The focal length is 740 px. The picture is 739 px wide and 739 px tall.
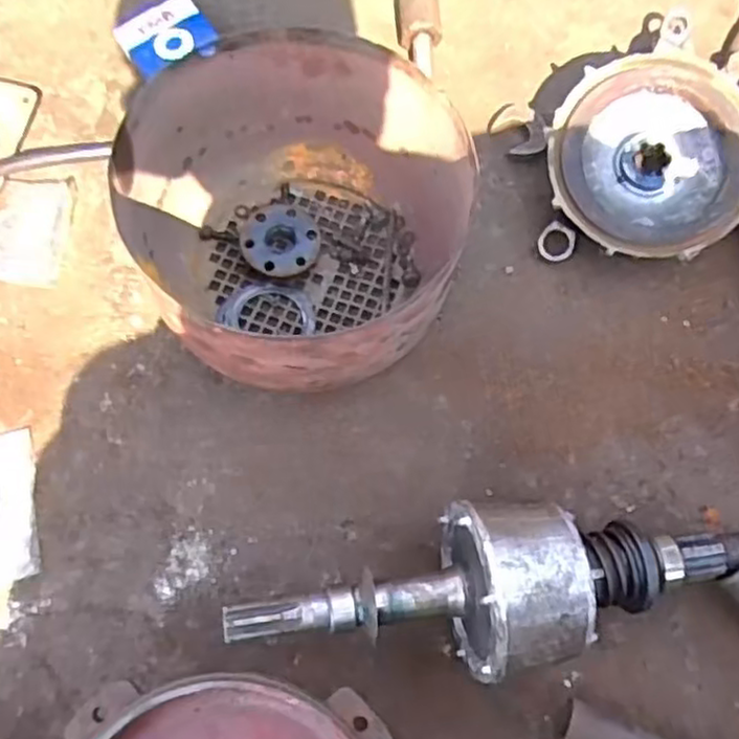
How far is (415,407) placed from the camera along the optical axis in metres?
0.509

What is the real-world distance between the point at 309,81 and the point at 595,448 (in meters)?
0.316

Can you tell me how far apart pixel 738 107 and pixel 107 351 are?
0.476m

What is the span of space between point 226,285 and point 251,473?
138 millimetres

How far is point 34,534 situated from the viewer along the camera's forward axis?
47.1cm

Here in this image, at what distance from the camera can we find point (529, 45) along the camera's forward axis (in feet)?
1.954

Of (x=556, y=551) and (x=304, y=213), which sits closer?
(x=556, y=551)

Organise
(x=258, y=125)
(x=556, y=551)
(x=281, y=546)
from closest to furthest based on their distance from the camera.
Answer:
(x=556, y=551) → (x=281, y=546) → (x=258, y=125)

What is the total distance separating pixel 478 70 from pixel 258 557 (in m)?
0.409

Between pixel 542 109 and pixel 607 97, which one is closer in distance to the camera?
pixel 607 97

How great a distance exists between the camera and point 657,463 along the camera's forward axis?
1.638 feet

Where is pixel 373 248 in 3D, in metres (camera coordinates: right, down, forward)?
(0.003, -0.089, 0.544)

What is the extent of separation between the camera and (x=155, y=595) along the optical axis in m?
0.465

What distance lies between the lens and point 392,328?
414 millimetres

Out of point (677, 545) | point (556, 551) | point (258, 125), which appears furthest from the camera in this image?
point (258, 125)

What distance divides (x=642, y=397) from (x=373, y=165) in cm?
25.7

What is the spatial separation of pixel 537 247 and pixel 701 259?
0.124 m

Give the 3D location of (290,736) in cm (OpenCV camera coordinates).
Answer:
(-4.4, 20.4, 40.9)

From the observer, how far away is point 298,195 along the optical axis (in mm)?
555

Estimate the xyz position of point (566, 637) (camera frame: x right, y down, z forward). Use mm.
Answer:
(103, 141, 386)

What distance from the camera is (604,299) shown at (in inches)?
21.13

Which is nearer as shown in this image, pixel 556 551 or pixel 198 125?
pixel 556 551

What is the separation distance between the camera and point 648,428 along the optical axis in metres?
0.508
